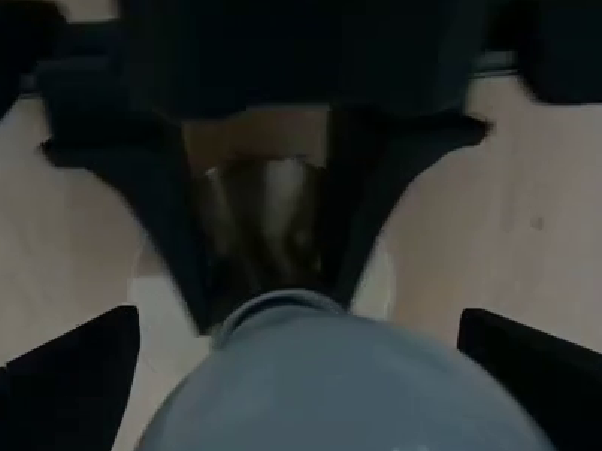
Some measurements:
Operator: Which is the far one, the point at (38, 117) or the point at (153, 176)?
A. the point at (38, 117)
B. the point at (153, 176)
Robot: A
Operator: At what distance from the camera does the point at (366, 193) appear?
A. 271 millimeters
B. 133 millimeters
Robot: B
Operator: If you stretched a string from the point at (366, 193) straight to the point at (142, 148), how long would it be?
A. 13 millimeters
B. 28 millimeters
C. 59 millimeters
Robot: C
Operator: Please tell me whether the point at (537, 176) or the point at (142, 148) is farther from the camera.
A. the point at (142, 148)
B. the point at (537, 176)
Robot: B
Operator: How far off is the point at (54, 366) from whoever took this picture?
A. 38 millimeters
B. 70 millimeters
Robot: B
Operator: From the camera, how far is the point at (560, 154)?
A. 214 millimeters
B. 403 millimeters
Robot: A
